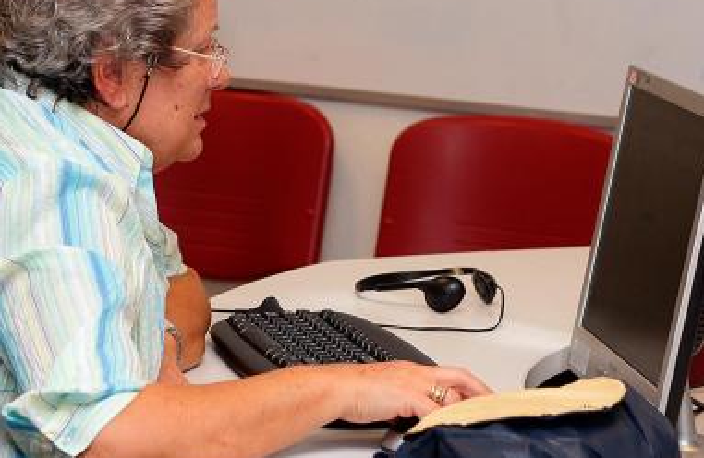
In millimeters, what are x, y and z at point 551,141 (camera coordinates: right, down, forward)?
(398, -175, 3236)

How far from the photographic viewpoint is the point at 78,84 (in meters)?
1.88

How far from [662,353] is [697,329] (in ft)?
0.15

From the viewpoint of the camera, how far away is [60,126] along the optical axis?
5.93 ft

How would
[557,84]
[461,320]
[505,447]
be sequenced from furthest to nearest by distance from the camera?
[557,84]
[461,320]
[505,447]

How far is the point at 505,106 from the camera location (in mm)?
3468

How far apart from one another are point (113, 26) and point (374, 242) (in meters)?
1.88

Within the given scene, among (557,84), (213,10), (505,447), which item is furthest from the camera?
(557,84)

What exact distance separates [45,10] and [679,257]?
2.50 feet

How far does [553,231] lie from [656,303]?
1421mm

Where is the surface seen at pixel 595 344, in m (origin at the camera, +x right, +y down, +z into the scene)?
(0.31, 0.15, 2.05)

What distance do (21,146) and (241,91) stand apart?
1.92 meters

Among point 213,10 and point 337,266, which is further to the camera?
point 337,266

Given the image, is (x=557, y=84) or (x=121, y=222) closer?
(x=121, y=222)

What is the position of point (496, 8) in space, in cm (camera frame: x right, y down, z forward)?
(31, -47, 344)

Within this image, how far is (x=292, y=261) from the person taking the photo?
350 cm

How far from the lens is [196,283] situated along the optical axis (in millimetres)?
2246

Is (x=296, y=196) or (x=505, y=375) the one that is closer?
(x=505, y=375)

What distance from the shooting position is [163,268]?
2236 mm

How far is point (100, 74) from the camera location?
1878 millimetres

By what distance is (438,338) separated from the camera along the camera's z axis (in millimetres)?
2264

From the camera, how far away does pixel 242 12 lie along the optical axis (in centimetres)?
366

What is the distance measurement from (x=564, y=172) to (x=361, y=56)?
0.60 metres
